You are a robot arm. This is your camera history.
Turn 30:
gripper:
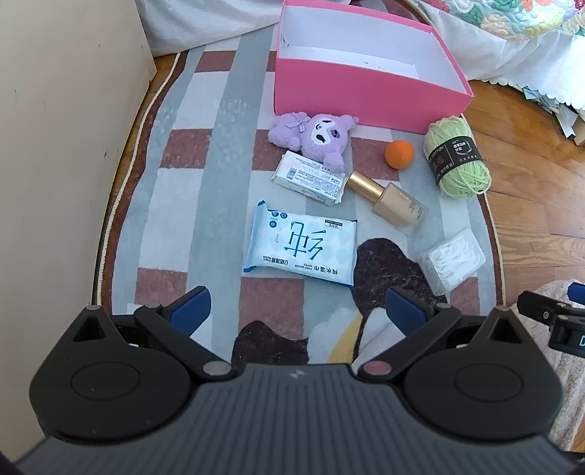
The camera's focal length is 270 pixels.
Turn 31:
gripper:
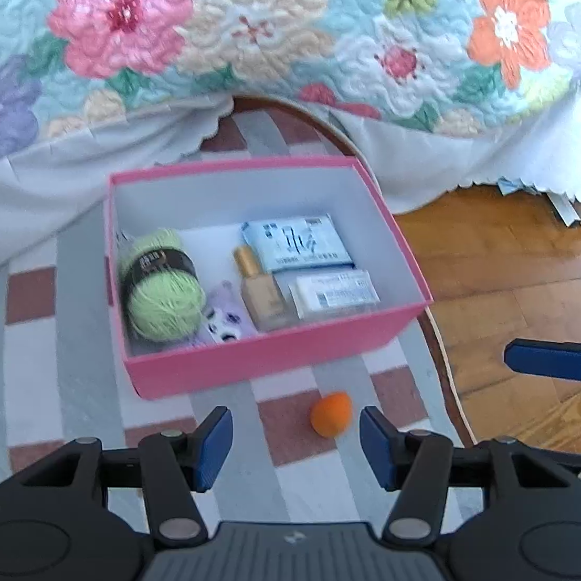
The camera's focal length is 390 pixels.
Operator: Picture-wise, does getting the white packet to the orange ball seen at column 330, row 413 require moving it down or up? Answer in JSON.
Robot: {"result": "down"}
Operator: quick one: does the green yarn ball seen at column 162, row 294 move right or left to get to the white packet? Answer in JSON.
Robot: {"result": "right"}
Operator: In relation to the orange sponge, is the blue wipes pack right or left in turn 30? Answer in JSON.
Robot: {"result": "left"}
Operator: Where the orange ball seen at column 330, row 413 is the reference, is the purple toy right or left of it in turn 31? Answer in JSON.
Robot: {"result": "left"}
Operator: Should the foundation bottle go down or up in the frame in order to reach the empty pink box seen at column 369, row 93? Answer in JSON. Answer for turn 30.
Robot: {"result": "up"}
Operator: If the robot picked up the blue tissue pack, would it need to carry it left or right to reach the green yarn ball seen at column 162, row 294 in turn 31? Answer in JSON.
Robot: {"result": "left"}
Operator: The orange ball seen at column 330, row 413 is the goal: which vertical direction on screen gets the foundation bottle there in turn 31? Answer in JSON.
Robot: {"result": "down"}
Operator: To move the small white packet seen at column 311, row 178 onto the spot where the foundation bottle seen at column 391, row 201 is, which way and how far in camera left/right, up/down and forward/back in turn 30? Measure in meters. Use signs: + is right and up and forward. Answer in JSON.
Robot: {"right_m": 0.097, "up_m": -0.028, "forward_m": -0.011}
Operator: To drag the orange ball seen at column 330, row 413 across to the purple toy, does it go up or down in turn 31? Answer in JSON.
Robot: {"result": "up"}
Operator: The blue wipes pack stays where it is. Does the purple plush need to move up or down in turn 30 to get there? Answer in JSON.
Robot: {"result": "down"}
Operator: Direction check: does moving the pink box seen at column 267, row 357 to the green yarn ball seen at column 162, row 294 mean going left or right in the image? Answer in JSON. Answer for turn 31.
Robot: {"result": "left"}
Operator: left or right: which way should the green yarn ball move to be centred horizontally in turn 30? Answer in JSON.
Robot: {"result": "left"}
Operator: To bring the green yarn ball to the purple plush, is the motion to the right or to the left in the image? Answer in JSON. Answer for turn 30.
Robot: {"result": "left"}
